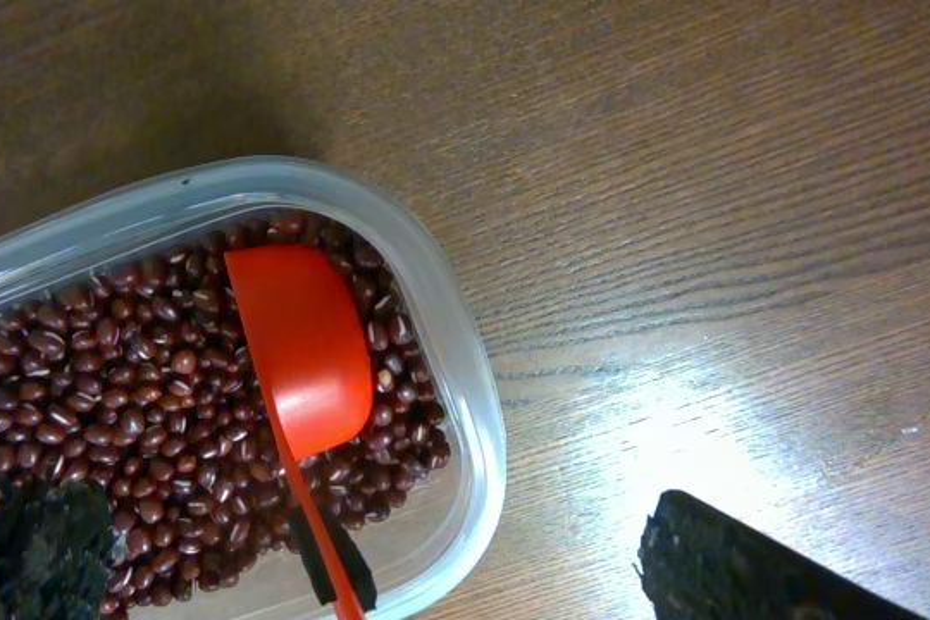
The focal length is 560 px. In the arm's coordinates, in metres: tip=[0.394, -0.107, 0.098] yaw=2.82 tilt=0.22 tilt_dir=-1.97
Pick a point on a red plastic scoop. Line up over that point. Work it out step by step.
Red plastic scoop: at (309, 352)
Going straight down, the gripper lands at: (383, 390)
Offset right in the image ≈ -0.018 m
Offset up in the image ≈ 0.014 m
Image right, in the arm's axes = (cos(yaw), sin(yaw)) = (cos(2.82), sin(2.82)) = (-0.949, 0.316)
Image up, in the arm's axes = (-sin(yaw), cos(yaw)) = (-0.316, -0.949)
Move = offset right × image right + offset up × image up = -0.018 × (-0.949, 0.316) + 0.014 × (-0.316, -0.949) = (0.013, -0.019) m
Goal = tip + move = (0.394, -0.107) + (0.013, -0.019) = (0.407, -0.126) m
Distance to move = √(0.013² + (-0.019)²) = 0.023 m
Lined up before moving (within 0.02 m)? 0.023 ≥ 0.02, so no
